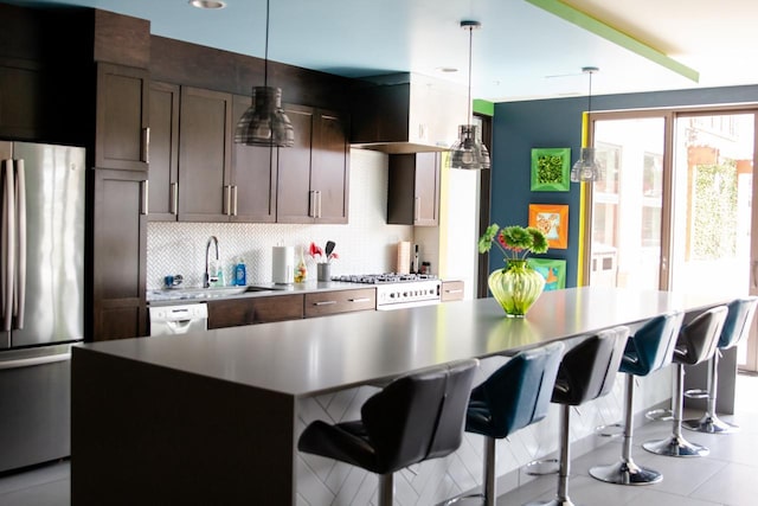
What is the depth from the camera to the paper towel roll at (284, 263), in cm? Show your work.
Edges: (283, 246), (283, 285)
True size parallel to the image plane ≈ 30.3 cm
Size in pixels = 285 − 246 = 39 px
Focal length ≈ 820 px
Depth = focal length × true size / size in pixels = 820 × 30.3 / 39 = 637.1 cm
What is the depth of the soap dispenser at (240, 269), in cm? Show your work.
Edges: (239, 257), (239, 286)
True size parallel to the image plane ≈ 22.2 cm
Size in pixels = 286 − 257 = 29 px
Depth = focal length × true size / size in pixels = 820 × 22.2 / 29 = 627.7 cm
